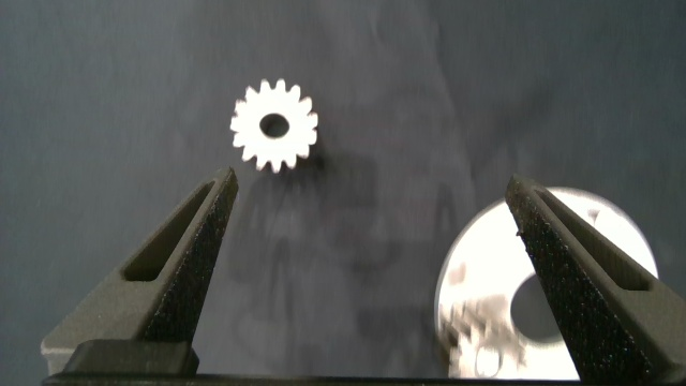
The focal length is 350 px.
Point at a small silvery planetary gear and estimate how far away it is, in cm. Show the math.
Pixel: (274, 118)
Opposite edges: (230, 125), (316, 125)
Apparent size = 316 − 230 = 86 px
Actual size ≈ 4.2 cm
Depth = focal length × actual size ÷ apparent size = 350 × 4.2 ÷ 86 = 17.1 cm
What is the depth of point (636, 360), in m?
0.067
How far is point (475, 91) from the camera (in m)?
0.200
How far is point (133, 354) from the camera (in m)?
0.060
